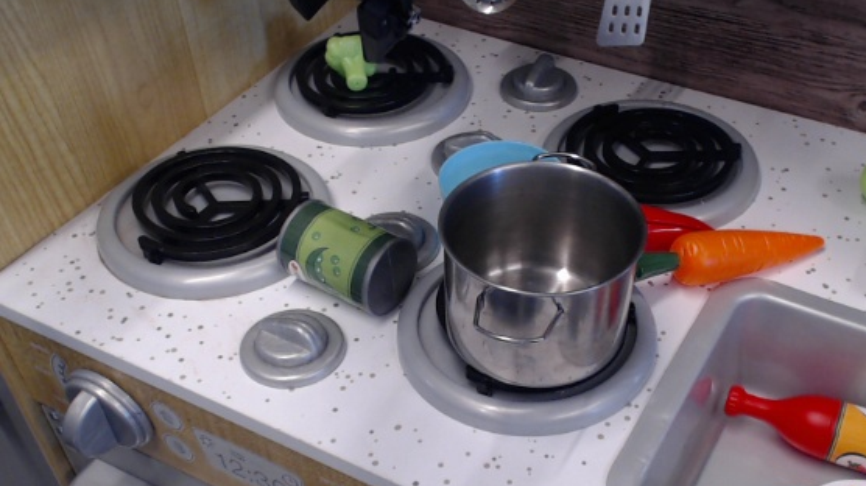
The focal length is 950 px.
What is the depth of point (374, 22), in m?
0.473
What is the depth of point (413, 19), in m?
0.475
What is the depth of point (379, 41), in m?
0.488
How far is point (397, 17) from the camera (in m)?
0.473
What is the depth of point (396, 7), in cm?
47.4
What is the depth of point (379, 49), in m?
0.497
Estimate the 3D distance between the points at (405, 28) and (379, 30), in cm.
1.4
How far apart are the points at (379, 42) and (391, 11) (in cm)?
2.1
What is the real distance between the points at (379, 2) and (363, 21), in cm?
1.4
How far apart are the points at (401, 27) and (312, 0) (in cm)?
7.8
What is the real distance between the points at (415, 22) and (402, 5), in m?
0.015
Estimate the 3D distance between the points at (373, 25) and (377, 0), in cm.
1.2
